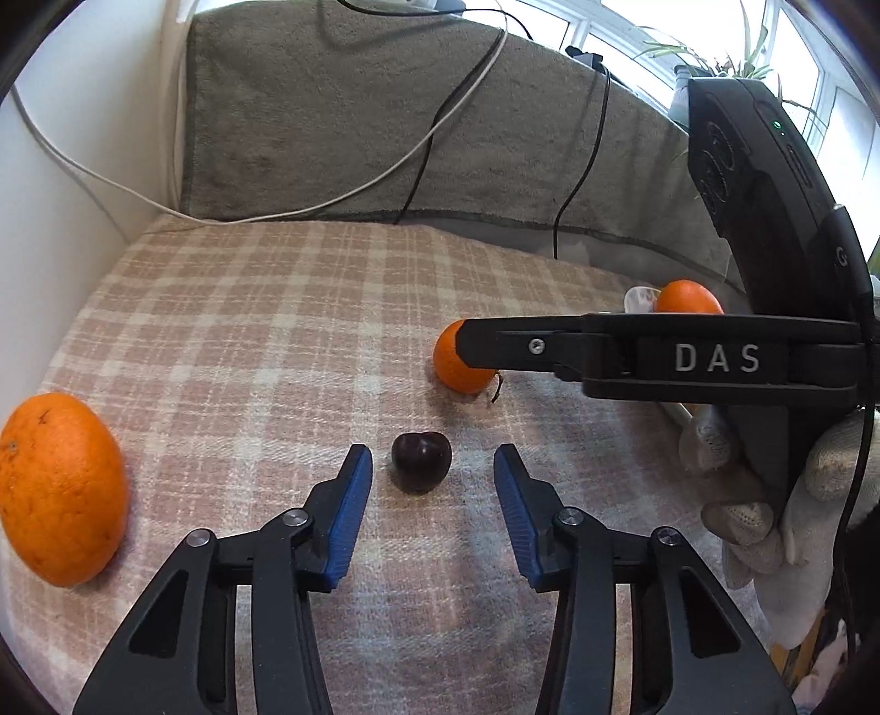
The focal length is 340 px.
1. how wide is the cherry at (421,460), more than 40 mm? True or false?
False.
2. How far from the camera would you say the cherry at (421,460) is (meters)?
0.123 m.
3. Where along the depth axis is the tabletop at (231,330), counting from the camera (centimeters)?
15.7 cm.
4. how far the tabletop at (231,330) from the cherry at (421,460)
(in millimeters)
122 mm.
